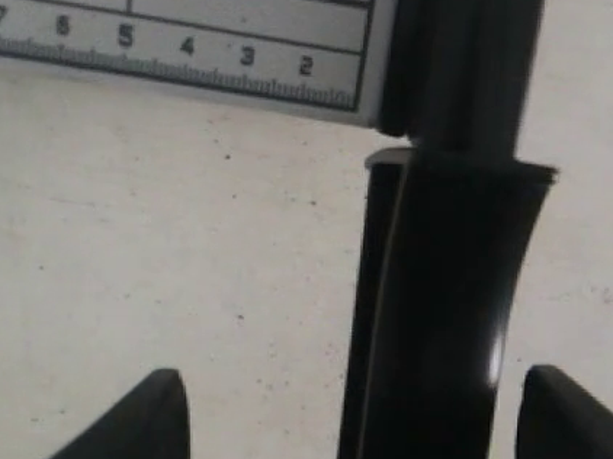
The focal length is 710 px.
Looking at this photo, is the point at [222, 253] farther from the camera than the point at [180, 439]?
(1) No
(2) Yes
Answer: 2
At what distance from the camera does the point at [420, 301] appear?
(1) 60 cm
(2) 9 cm
(3) 17 cm
(4) 32 cm
Answer: 2
what is distance of the point at [394, 99] to the camera
(1) 12 cm
(2) 57 cm
(3) 122 cm
(4) 26 cm
Answer: 1
